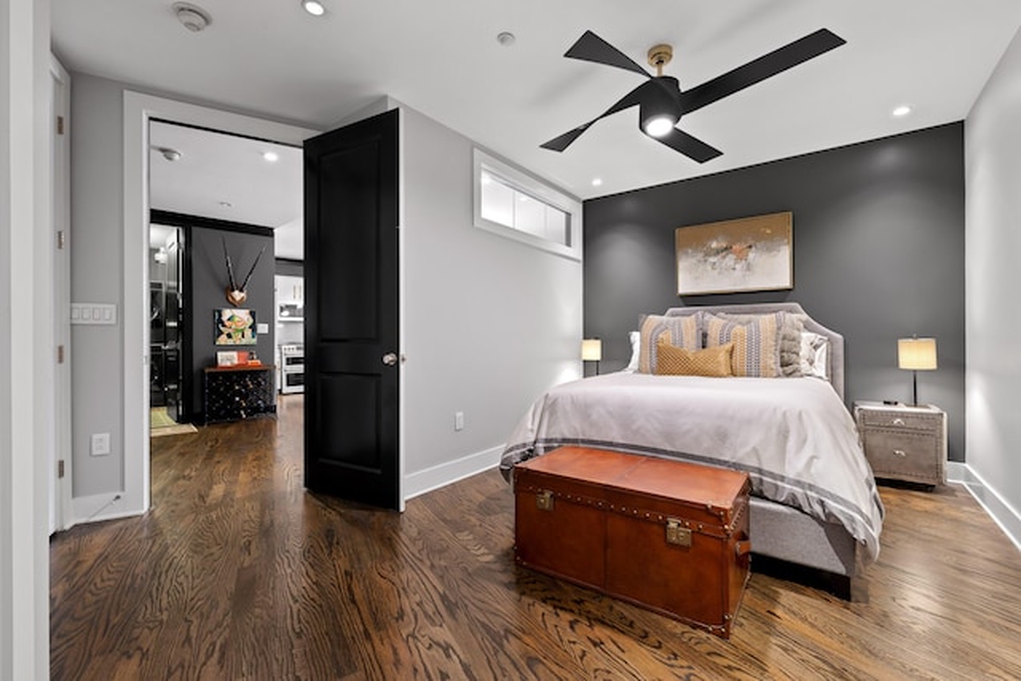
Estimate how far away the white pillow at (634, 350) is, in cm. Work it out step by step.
Edges: (636, 330), (631, 372)
Physical span: about 39.1 cm
Apparent span = sqrt((636 - 631)^2 + (372 - 330)^2) = 42 px
Focal length: about 460 px
Distance from the camera = focal length * physical span / apparent span = 460 * 39.1 / 42 = 428.2 cm
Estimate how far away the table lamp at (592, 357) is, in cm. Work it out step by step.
Edges: (591, 338), (591, 376)
Physical span: about 39.3 cm
Apparent span = 376 - 338 = 38 px
Distance from the camera = focal length * physical span / apparent span = 460 * 39.3 / 38 = 475.7 cm
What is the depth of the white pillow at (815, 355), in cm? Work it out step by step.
Edges: (814, 332), (813, 376)
Physical span: about 34.4 cm
Apparent span = sqrt((814 - 813)^2 + (376 - 332)^2) = 44 px
Distance from the camera = focal length * physical span / apparent span = 460 * 34.4 / 44 = 359.6 cm
